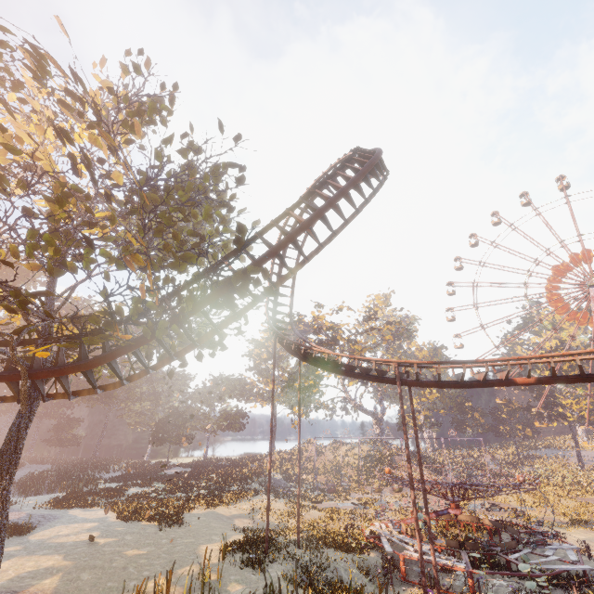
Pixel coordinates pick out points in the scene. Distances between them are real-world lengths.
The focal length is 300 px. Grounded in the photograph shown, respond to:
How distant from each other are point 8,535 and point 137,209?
21287 mm

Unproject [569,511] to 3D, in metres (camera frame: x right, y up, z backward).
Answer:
(25.18, -19.86, -27.45)

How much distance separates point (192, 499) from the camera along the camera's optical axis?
25641mm

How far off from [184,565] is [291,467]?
3665 centimetres

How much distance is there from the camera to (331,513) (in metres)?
24.8

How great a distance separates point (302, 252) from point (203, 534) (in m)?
18.8

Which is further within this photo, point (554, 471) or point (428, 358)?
point (428, 358)

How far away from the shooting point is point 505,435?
2408 inches

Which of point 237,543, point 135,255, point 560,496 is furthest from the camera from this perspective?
point 560,496

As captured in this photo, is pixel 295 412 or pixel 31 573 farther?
pixel 295 412

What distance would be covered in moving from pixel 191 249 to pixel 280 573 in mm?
15064

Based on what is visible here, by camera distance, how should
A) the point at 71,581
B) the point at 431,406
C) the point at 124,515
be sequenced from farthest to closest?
the point at 431,406 > the point at 124,515 > the point at 71,581

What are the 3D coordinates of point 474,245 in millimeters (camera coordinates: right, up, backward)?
(36000, 10433, -60156)

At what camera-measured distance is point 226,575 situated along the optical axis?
13102 mm

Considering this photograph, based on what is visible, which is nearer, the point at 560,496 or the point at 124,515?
the point at 124,515

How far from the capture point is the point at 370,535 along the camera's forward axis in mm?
18422

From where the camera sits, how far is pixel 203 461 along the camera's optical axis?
5712 centimetres

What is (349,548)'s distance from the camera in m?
16.4

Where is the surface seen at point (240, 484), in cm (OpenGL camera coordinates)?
(-655, -2180, -3462)

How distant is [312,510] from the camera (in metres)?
26.3

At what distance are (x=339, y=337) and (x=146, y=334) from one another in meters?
39.6

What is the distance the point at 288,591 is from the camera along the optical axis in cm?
1106

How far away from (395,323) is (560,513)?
40.6 meters
